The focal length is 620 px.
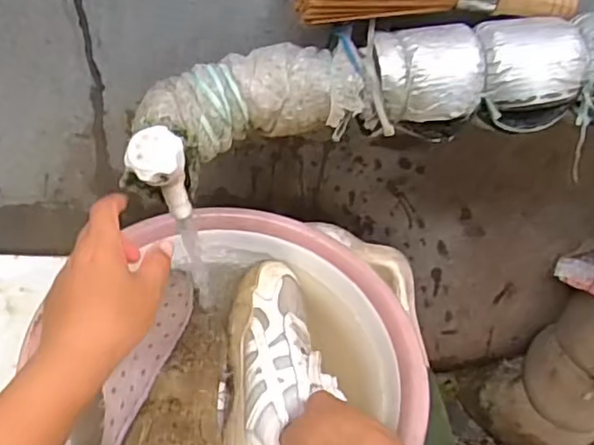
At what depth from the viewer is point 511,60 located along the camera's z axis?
0.521 meters

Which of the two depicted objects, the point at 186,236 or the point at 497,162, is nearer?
the point at 186,236

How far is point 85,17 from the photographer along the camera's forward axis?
1.822 feet

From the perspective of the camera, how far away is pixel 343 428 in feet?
1.465

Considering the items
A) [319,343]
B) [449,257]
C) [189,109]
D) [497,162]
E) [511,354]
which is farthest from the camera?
[511,354]

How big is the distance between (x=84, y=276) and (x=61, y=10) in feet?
0.906

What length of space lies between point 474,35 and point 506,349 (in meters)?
0.721

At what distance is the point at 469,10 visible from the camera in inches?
21.58

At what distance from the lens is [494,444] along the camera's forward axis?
1.132 meters

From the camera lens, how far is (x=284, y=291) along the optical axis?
2.037ft

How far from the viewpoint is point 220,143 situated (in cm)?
52.9

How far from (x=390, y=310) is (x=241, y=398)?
0.160 meters

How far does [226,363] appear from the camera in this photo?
0.589 metres

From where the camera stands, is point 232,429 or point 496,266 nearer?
point 232,429

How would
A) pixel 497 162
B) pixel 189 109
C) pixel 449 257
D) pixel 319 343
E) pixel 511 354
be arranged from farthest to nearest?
pixel 511 354
pixel 449 257
pixel 497 162
pixel 319 343
pixel 189 109

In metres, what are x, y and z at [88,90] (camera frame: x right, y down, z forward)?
(-0.215, -0.136, 0.619)

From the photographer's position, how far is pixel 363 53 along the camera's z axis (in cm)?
53.5

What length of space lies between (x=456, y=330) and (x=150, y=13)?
2.406 ft

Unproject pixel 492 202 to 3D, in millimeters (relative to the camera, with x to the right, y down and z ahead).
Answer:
(249, -26, 804)

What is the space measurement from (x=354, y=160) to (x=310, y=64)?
213 millimetres

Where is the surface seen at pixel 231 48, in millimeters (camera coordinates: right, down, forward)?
(-65, -171, 597)

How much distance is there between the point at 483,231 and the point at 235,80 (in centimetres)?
46.4
